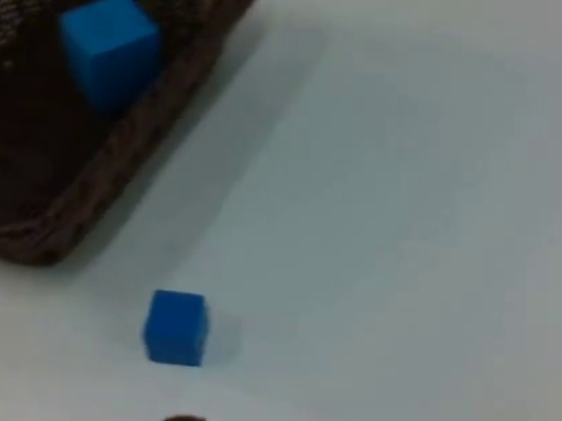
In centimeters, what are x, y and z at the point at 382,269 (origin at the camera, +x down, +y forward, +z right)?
(3.5, 48.9, 6.0)

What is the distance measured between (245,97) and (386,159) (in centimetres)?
11.7

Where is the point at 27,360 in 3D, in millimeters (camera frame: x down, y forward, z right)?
(83, 452, -141)

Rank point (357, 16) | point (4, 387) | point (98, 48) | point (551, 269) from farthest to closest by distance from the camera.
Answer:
point (357, 16)
point (98, 48)
point (551, 269)
point (4, 387)

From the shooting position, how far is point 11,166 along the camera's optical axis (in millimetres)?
544

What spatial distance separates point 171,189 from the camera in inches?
21.21

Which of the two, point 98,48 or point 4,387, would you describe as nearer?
point 4,387

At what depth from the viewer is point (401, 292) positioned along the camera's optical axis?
0.48 meters

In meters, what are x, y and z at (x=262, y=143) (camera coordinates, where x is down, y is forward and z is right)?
(-0.046, 0.566, -0.013)

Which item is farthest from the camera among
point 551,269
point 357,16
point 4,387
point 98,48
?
point 357,16

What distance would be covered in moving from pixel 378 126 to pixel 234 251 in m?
0.14

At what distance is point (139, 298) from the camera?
18.87 inches

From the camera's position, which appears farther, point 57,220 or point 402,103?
point 402,103

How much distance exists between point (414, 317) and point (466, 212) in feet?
0.29

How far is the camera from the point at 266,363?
0.45 meters

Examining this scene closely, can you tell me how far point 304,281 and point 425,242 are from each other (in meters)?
0.08

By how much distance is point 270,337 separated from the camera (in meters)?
0.46

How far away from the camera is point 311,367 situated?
1.459 ft

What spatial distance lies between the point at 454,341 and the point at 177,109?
0.760 ft

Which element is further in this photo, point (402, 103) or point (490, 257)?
point (402, 103)

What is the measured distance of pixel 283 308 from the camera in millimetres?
471

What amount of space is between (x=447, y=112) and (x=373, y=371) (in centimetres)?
21.8

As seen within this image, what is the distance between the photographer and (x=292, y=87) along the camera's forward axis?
0.60m
